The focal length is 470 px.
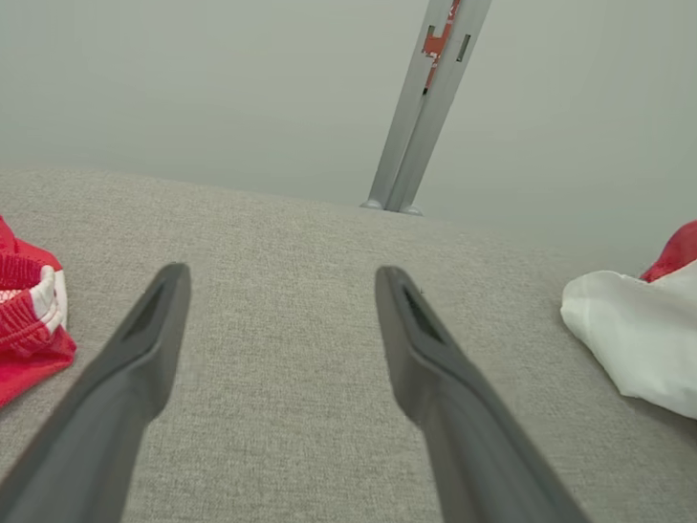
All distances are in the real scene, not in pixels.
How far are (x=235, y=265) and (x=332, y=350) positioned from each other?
8.9 cm

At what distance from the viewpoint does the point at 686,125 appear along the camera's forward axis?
0.770 m

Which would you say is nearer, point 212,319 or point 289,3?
point 212,319

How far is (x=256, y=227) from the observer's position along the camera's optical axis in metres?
0.348

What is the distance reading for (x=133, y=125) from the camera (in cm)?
63.1

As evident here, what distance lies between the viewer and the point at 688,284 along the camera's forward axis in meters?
0.282

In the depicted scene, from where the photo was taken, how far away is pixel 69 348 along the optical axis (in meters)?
0.199

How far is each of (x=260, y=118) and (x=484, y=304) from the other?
0.454m

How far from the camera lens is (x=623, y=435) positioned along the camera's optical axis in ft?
0.874

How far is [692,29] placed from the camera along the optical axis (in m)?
0.688

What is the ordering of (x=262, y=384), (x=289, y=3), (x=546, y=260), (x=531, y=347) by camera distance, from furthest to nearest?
(x=289, y=3) → (x=546, y=260) → (x=531, y=347) → (x=262, y=384)

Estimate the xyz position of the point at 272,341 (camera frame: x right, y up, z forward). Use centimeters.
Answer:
(-4.1, -4.3, 24.8)

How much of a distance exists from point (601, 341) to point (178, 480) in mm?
258

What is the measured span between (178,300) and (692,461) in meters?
0.287

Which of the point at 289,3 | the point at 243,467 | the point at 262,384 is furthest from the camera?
the point at 289,3

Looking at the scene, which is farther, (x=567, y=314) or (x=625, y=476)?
(x=567, y=314)

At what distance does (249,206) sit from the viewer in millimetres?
378

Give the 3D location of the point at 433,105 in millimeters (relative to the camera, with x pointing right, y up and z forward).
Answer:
(118, 223, 694)

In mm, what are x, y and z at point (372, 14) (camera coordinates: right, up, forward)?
(30, 318, 609)

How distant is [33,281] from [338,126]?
1.794 ft

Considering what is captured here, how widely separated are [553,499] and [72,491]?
0.061 m

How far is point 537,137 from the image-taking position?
744 millimetres

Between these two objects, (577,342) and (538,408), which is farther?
(577,342)
